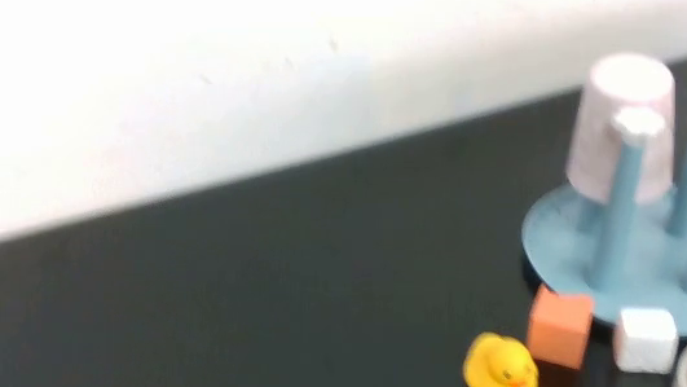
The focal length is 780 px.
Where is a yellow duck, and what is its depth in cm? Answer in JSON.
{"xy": [498, 368], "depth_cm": 49.4}
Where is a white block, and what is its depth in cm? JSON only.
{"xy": [644, 338], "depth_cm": 52.0}
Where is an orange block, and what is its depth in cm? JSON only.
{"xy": [559, 319], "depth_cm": 52.6}
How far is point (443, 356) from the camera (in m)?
0.538
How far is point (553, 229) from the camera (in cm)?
64.6
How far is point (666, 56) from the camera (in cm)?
93.5
